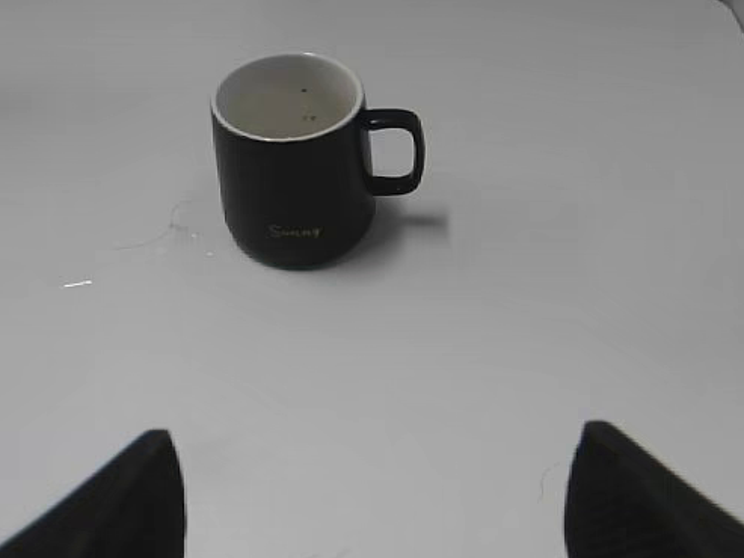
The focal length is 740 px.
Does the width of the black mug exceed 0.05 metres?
yes
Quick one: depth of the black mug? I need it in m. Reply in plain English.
The black mug lies at roughly 0.368 metres from the camera.
